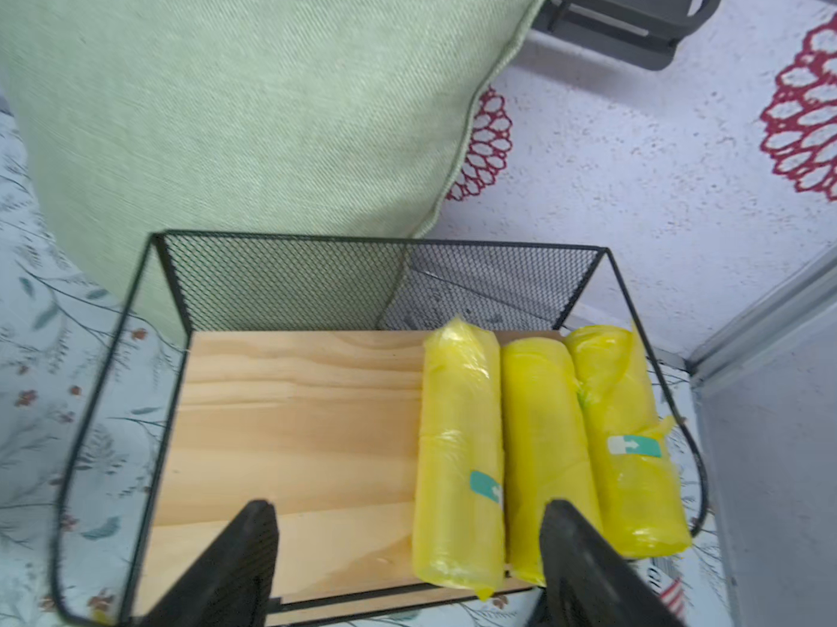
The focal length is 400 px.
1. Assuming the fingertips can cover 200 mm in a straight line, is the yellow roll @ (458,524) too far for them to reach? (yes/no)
No
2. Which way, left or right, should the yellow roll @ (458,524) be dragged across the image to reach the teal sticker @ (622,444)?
Right
